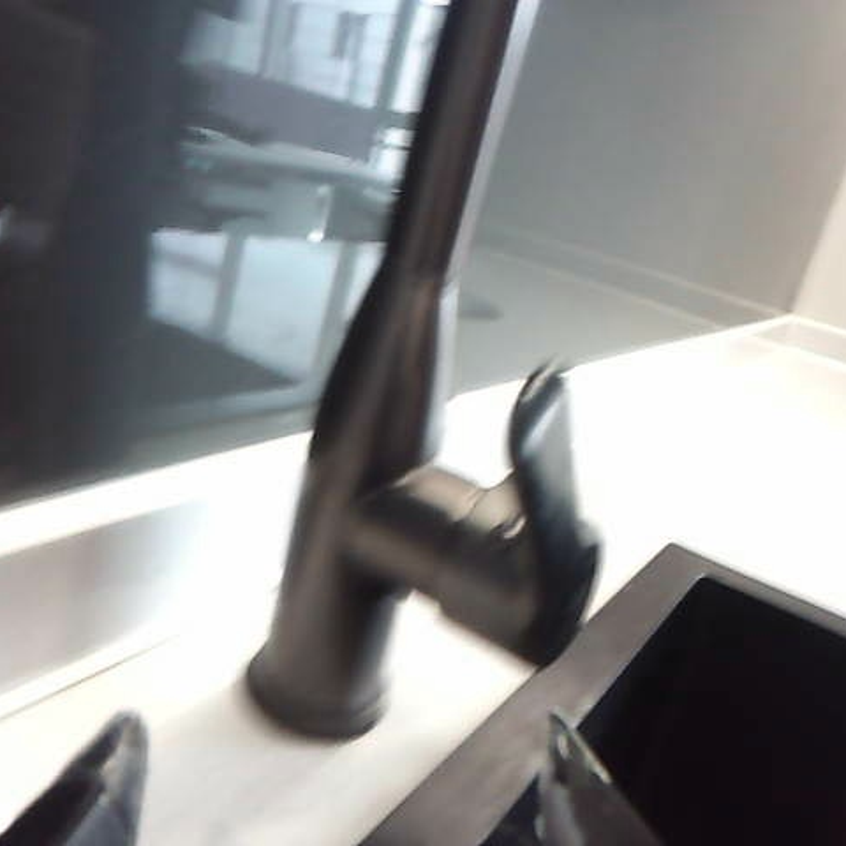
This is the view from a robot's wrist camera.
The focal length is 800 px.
The camera's distance to the faucet comes out to 0.219m.
